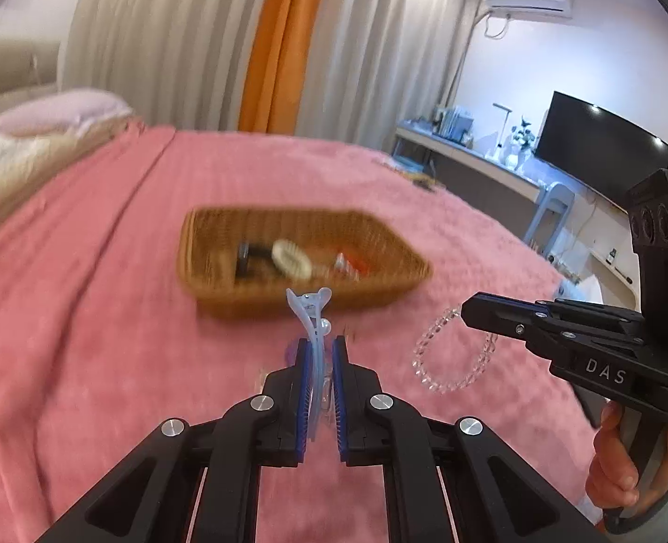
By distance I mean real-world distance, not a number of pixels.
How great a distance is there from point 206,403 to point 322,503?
0.119m

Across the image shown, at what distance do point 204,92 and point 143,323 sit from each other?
1894 mm

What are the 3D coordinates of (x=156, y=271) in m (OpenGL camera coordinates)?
(-0.221, 0.000, -0.311)

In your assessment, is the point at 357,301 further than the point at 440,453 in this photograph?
Yes

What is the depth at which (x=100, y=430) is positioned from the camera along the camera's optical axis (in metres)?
0.140

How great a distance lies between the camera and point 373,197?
0.743 meters

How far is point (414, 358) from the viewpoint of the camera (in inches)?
11.63

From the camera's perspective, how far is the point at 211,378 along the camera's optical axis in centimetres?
22.0

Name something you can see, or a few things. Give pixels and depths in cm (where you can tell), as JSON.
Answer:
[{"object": "pink blanket", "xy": [89, 317], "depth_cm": 21.9}, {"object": "pale blue hair clip", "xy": [310, 315], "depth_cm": 13.9}, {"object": "dark screen", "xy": [599, 149]}, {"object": "woven basket", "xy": [384, 242], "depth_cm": 42.3}]

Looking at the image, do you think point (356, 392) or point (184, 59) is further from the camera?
point (184, 59)

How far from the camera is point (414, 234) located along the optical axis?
0.584m

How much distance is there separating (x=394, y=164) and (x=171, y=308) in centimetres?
128.0

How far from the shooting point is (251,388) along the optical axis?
223mm

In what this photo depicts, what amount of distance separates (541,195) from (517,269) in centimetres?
96.9

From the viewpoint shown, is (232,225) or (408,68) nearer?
(232,225)

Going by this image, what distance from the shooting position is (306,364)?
0.337ft

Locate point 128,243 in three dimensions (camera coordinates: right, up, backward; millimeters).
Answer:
(-298, 42, -342)

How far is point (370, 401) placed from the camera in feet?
0.252
